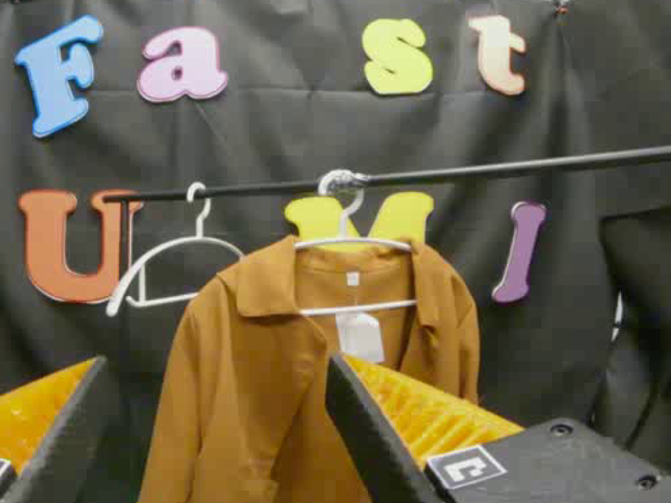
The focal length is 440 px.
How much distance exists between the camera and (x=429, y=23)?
995mm

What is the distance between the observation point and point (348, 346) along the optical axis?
1.714ft

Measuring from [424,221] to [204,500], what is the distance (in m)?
0.742

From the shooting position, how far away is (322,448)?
0.507 metres

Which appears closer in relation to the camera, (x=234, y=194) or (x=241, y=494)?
(x=241, y=494)

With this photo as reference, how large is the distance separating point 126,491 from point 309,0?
1.558 metres

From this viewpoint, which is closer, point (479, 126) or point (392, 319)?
point (392, 319)

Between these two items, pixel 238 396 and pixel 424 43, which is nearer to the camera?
pixel 238 396

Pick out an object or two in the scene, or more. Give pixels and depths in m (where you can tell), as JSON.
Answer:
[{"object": "brown shirt", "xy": [255, 410], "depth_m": 0.485}, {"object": "white hanger", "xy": [352, 248]}, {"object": "black rail", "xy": [444, 171]}]

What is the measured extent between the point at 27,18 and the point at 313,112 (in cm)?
84.6

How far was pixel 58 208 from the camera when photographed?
815mm

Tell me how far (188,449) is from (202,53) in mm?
927

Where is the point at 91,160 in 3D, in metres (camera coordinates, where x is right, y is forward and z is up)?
(-0.545, 0.838, 0.222)

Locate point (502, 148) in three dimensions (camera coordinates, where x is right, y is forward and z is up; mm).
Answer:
(426, 996, 264)

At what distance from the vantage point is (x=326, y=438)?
1.645 ft

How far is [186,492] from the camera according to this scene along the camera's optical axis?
432 millimetres

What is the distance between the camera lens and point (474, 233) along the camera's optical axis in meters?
0.991

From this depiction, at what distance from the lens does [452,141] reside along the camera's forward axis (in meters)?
0.983
